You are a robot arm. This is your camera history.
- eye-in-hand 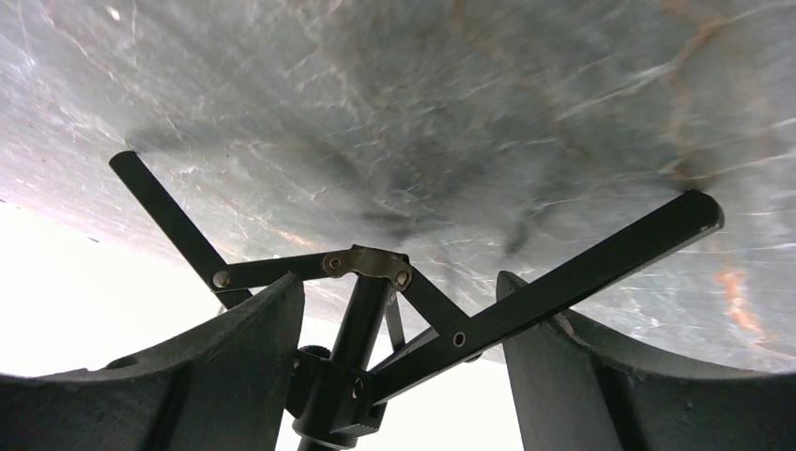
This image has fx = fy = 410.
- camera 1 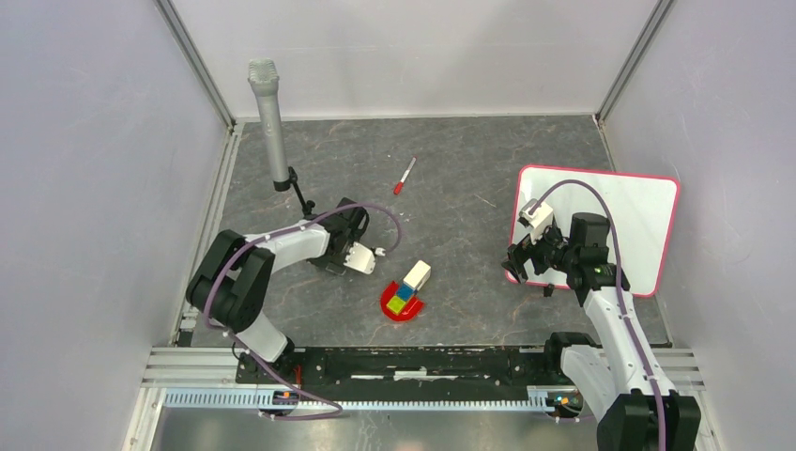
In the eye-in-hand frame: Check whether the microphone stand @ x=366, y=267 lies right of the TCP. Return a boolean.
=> false
